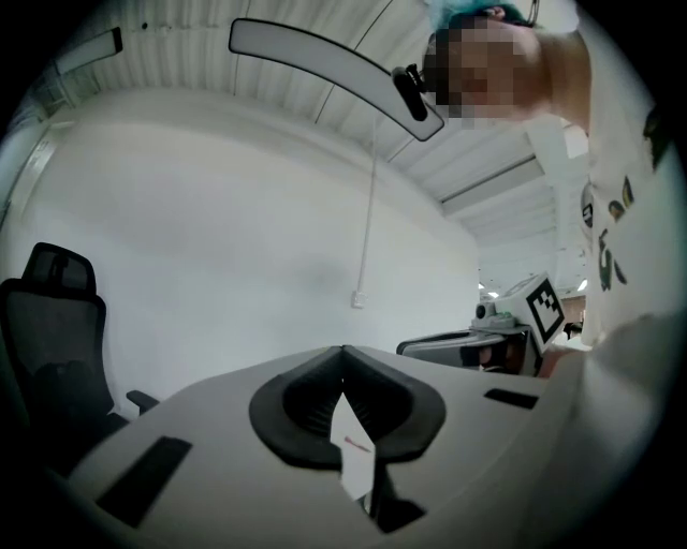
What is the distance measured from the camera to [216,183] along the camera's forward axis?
0.770 metres

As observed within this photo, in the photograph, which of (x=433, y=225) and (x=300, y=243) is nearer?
(x=300, y=243)

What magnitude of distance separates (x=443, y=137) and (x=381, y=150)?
518 mm

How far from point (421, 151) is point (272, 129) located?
126.1 centimetres

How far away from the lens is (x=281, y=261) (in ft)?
2.870

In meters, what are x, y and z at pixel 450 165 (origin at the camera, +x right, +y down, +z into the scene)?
(0.956, -0.958, 1.127)

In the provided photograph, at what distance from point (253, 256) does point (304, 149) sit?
1000 millimetres

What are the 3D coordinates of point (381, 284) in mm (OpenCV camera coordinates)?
(287, 86, 1173)

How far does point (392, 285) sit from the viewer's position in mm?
1222

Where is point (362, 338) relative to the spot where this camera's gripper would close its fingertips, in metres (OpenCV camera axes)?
(0.118, 0.368, 0.885)

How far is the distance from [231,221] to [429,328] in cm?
174.0

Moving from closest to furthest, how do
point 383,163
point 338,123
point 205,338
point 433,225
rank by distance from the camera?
point 205,338 → point 338,123 → point 383,163 → point 433,225

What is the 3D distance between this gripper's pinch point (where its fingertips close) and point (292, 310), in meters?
0.794

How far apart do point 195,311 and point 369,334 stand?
3.285 ft

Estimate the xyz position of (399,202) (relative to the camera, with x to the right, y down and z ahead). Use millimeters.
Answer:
(589, -734, 1542)

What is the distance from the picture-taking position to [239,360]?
2.121ft

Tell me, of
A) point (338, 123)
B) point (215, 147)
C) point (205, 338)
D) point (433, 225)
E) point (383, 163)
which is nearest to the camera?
point (205, 338)

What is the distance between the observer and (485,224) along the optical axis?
1637 mm

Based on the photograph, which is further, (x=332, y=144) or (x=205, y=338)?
(x=332, y=144)

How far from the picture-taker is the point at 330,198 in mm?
1131

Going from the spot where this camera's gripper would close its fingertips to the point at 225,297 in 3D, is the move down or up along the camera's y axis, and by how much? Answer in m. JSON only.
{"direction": "down", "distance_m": 0.068}

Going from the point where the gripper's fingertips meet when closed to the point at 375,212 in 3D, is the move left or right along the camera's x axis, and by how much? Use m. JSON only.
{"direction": "right", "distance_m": 0.268}

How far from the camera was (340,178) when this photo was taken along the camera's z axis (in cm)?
123.1

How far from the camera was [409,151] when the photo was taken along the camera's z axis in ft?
3.644

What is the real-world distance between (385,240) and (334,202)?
1.699 feet

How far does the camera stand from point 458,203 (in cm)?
146.3

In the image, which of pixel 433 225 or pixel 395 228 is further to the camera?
pixel 433 225
